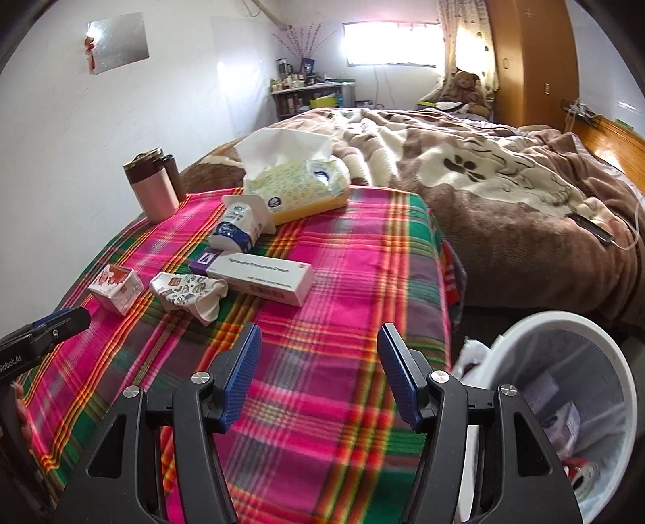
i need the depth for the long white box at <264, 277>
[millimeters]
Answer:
215 millimeters
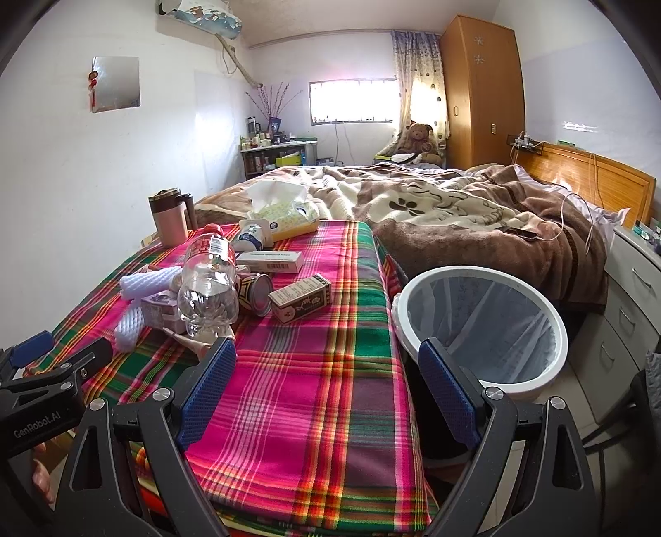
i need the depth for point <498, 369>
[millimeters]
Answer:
325 millimeters
